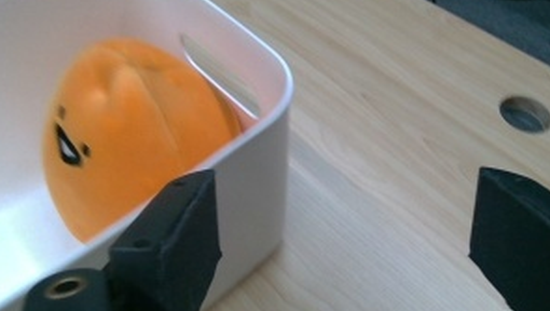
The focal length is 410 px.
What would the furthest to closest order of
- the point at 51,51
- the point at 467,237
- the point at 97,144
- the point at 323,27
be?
the point at 323,27 > the point at 467,237 > the point at 51,51 > the point at 97,144

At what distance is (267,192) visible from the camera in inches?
8.53

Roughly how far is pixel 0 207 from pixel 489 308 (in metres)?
0.357

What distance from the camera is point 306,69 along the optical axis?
0.413 meters

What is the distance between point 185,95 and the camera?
220 millimetres

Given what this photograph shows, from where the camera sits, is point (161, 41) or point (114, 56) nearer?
point (114, 56)

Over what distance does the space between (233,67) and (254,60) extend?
0.028 m

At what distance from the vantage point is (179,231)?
0.073m

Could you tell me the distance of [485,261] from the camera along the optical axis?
0.290 ft

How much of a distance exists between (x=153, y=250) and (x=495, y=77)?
427 millimetres

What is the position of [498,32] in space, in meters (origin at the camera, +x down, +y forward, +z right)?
(-0.462, 1.455, 0.839)

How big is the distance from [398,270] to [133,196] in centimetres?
18.6

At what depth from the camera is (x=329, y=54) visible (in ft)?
1.395

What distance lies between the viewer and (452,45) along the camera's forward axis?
432 millimetres

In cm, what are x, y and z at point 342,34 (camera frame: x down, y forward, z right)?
(-13.4, 44.6, 7.5)

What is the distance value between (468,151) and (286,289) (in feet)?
0.660

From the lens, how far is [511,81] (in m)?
0.397

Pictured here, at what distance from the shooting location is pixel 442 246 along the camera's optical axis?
0.293 metres

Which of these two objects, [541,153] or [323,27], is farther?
[323,27]

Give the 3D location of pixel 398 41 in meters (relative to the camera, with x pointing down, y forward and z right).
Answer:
(-0.125, 0.437, 0.136)

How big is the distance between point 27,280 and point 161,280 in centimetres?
27.2

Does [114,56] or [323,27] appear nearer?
[114,56]

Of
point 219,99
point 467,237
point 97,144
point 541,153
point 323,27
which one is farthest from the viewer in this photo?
point 323,27
